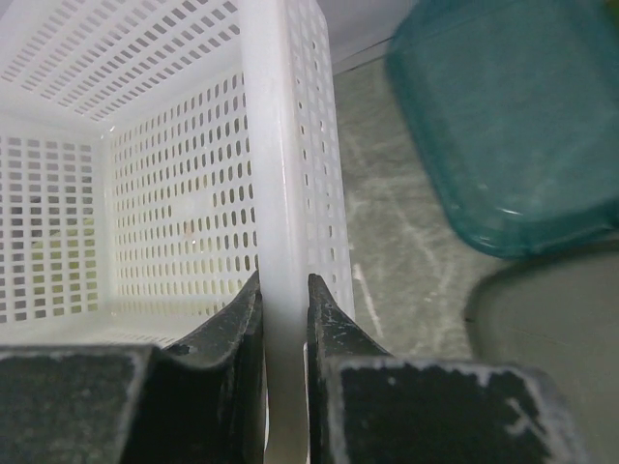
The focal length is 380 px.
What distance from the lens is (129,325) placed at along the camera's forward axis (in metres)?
0.307

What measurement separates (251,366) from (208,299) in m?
0.188

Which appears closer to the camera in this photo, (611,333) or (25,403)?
(25,403)

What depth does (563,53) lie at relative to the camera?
48.8 centimetres

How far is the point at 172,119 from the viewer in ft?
1.010

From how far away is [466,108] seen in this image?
505 mm

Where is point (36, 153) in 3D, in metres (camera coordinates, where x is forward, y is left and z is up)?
(0.335, 0.244, 0.073)

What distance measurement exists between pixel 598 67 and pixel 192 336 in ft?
1.969

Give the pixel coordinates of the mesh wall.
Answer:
(165, 203)

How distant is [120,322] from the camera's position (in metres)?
0.316

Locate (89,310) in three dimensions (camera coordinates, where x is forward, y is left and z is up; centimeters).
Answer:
(32.4, 18.9, -6.6)

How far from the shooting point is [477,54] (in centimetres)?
51.5

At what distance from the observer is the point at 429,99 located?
520 millimetres

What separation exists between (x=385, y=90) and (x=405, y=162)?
11.4 centimetres

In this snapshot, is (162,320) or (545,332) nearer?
(162,320)

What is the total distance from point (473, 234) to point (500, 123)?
6.03 inches

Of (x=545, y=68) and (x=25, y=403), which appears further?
(x=545, y=68)

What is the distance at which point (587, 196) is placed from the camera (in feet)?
1.480
